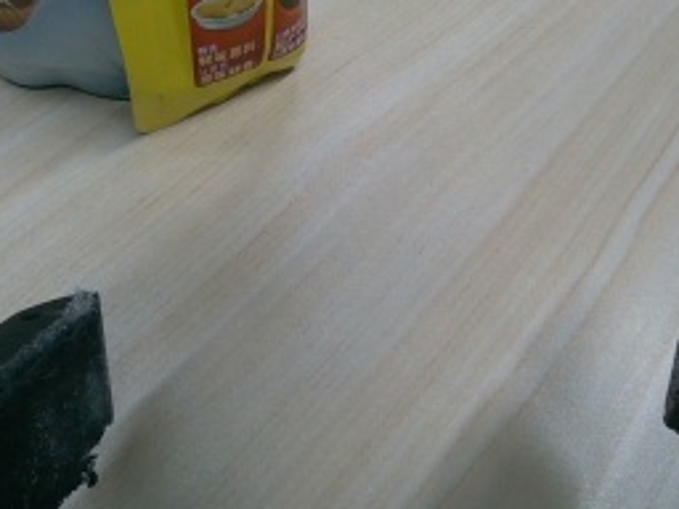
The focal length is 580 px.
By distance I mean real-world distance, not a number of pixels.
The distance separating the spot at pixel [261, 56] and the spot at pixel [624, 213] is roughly 4 inches.
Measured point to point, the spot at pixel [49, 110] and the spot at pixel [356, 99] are 3 inches apart.
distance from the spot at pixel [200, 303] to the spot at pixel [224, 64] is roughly 2 inches
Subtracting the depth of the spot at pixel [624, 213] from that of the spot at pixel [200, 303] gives -1 inch.
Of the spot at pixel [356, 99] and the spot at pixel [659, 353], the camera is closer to the spot at pixel [659, 353].
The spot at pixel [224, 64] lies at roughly 5 inches from the camera.
